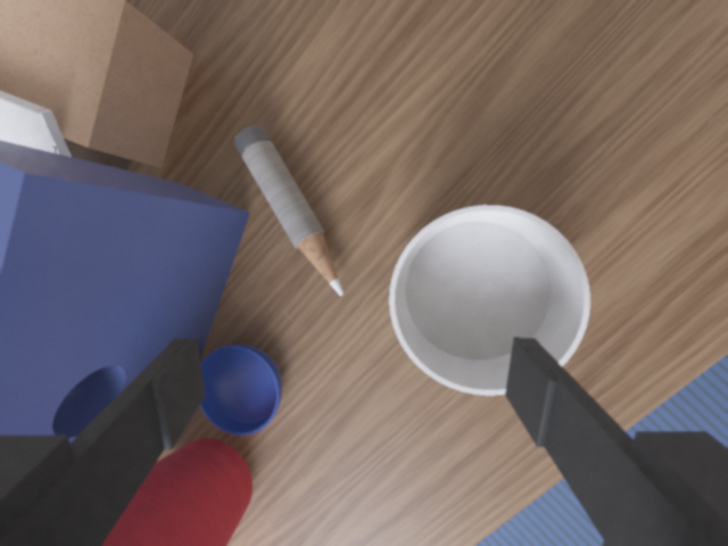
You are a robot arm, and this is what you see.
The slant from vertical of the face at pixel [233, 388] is 90°.
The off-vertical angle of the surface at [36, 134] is 53°.
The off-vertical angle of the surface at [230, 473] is 6°.
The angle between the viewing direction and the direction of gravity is 12°.
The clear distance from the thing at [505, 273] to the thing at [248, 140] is 0.03m.
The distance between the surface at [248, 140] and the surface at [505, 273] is 0.14m.
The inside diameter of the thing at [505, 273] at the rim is 0.07m.
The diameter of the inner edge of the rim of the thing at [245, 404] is 0.05m.
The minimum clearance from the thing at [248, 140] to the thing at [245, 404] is 0.05m.
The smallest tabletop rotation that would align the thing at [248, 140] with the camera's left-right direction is 59°.
